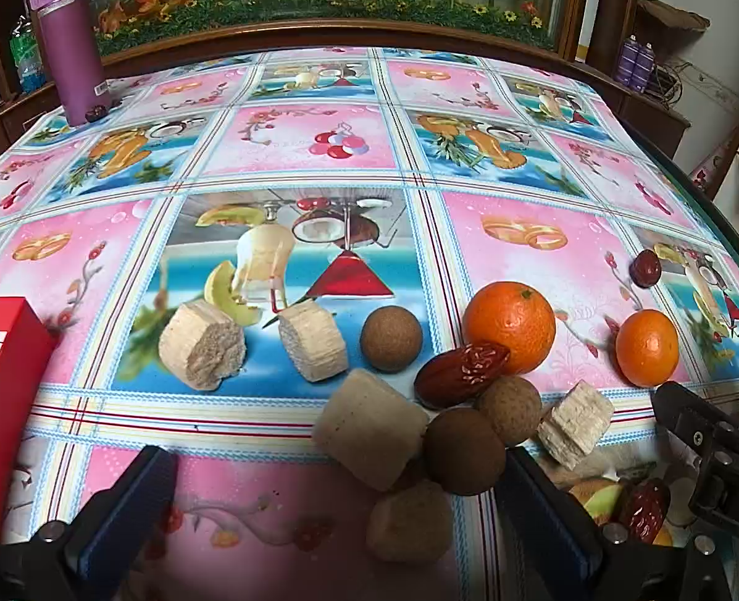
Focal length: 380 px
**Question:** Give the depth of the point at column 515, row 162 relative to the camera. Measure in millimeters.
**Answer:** 257 millimeters

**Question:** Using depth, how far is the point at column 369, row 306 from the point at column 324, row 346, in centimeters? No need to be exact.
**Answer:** 4 centimeters

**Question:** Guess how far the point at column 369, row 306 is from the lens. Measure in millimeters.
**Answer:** 150 millimeters

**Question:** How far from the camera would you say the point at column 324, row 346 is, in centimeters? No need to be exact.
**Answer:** 11 centimeters

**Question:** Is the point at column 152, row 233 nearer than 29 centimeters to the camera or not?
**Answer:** Yes

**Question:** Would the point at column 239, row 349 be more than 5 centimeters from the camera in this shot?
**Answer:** Yes

